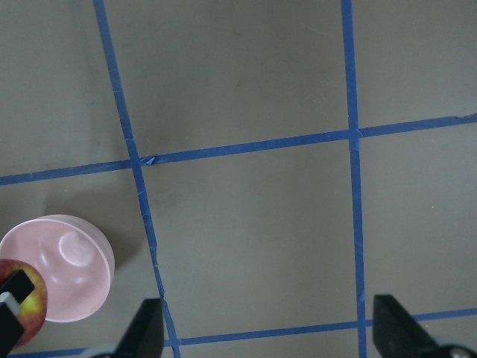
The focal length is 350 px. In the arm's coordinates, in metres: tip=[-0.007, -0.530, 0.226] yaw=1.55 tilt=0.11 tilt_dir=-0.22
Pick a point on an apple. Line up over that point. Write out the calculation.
Apple: pixel (32, 316)
Where the gripper would land: (256, 188)
Offset right in the picture ~ -0.197 m
Offset up in the picture ~ -0.084 m
Picture right, in the arm's axes = (cos(yaw), sin(yaw)) = (cos(1.55), sin(1.55)) = (0.021, 1.000)
Picture up, in the arm's axes = (-sin(yaw), cos(yaw)) = (-1.000, 0.021)
Move = offset right * picture right + offset up * picture up = -0.197 * (0.021, 1.000) + (-0.084) * (-1.000, 0.021) = (0.080, -0.199) m
Goal = tip + move = (-0.007, -0.530) + (0.080, -0.199) = (0.073, -0.729) m
Length of the move = sqrt(0.080**2 + (-0.199)**2) = 0.214 m
Lined up already (within 0.02 m)? 0.214 >= 0.02, so no
